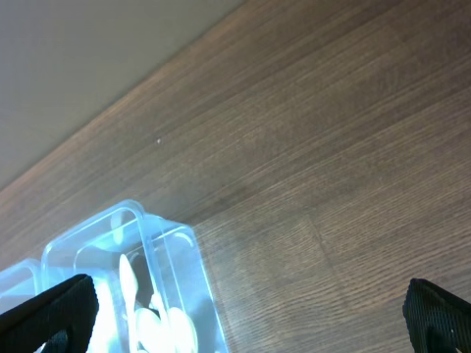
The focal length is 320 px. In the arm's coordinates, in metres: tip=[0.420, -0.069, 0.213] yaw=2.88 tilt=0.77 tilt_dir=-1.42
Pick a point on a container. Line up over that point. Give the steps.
Container: at (14, 285)
Spot straight below the gripper: (339, 271)
Gap right in the picture ~ -0.349 m
Gap up in the picture ~ -0.020 m
Picture right, in the arm's axes = (cos(yaw), sin(yaw)) = (cos(2.88), sin(2.88)) = (-0.966, 0.259)
Picture up, in the arm's axes = (-sin(yaw), cos(yaw)) = (-0.259, -0.966)
Move = gap right * picture right + gap up * picture up = -0.349 * (-0.966, 0.259) + (-0.020) * (-0.259, -0.966) = (0.342, -0.071) m
Target = tip + move = (0.420, -0.069) + (0.342, -0.071) = (0.762, -0.140) m
Length of the move = sqrt(0.342**2 + (-0.071)**2) = 0.349 m
Already lined up (within 0.02 m)? 0.349 >= 0.02, so no
